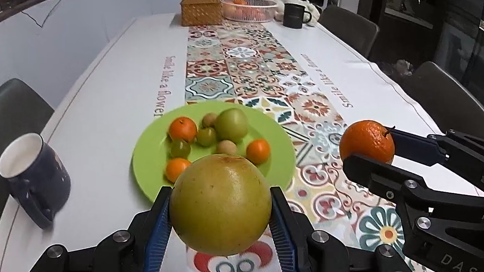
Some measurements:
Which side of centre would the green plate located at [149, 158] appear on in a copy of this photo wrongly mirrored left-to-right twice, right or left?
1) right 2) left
2
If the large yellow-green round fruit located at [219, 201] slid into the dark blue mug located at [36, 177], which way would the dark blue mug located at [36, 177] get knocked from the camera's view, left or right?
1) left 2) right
1
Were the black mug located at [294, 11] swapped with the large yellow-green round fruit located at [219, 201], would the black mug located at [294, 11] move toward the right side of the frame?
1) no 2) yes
1
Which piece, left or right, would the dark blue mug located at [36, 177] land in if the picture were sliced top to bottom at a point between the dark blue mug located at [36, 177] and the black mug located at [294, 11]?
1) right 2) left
2
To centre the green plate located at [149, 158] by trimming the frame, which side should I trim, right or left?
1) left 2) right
2
